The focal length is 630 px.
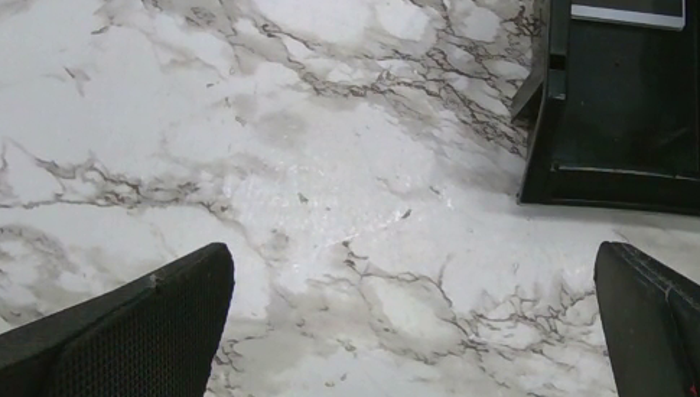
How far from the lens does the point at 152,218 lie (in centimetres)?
34.2

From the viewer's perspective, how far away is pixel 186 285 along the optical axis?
12.7 cm

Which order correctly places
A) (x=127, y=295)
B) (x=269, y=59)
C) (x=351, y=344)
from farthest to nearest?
(x=269, y=59) → (x=351, y=344) → (x=127, y=295)

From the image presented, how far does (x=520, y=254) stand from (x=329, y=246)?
102mm

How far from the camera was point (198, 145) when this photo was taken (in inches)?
13.64

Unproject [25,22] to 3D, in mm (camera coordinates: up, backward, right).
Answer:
(95, -361, -173)

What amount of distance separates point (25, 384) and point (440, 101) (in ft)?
0.94

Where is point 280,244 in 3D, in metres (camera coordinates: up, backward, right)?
(-0.024, -0.337, -0.035)

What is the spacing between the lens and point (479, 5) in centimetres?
35.1

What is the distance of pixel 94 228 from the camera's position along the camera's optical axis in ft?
1.12

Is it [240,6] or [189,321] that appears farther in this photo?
[240,6]

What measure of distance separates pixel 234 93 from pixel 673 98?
9.70 inches

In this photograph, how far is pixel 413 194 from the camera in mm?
337

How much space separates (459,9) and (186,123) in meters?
0.16

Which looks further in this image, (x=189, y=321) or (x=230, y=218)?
(x=230, y=218)

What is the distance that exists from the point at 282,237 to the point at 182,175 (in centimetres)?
6.2

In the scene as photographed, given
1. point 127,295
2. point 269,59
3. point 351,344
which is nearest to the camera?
point 127,295

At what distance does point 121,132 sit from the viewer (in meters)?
0.35

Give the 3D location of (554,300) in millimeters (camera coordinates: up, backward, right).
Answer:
(-55, -325, 110)

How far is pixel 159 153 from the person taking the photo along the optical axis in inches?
13.66

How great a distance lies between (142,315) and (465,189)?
247 millimetres

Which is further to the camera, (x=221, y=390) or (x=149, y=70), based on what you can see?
(x=149, y=70)

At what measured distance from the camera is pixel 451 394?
12.62 inches
